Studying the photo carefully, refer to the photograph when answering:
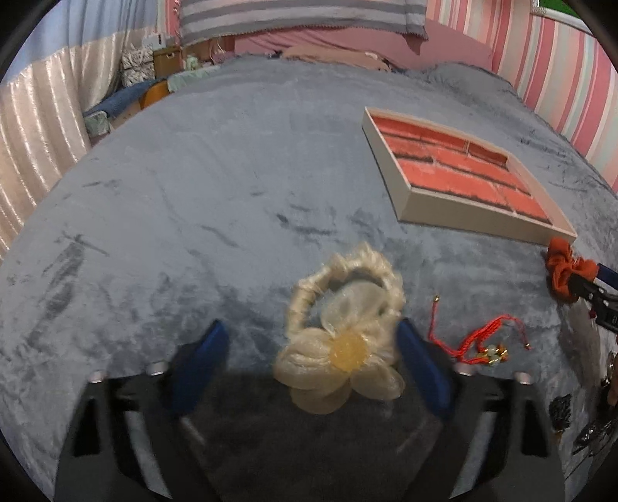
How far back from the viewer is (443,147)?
333 millimetres

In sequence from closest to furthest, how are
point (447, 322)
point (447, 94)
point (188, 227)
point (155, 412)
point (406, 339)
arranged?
point (155, 412) < point (406, 339) < point (447, 322) < point (188, 227) < point (447, 94)

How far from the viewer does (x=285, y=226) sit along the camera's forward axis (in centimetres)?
18.1

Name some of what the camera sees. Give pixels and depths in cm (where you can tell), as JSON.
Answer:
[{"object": "tray", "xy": [479, 224], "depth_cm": 18.9}, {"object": "red cord charm", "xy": [477, 340]}, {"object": "cream flower hair tie", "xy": [342, 336]}]

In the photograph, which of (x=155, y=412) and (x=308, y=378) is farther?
(x=308, y=378)

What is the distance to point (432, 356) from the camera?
78mm

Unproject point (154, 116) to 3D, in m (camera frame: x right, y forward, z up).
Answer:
(-0.343, 0.377, 0.302)

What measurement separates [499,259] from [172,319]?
0.274m

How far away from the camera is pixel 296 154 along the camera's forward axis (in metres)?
0.257

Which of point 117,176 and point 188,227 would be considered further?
point 117,176

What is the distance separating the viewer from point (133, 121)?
1.215 ft

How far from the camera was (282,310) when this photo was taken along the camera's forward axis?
0.138 meters

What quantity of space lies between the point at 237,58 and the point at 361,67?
2.476 feet

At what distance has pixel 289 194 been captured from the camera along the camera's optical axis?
20.7cm

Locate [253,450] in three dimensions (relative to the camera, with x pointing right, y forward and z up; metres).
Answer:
(-0.028, 0.086, -0.098)

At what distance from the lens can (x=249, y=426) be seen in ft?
0.309

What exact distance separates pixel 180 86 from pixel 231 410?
1860 mm

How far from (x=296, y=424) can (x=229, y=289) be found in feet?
0.295
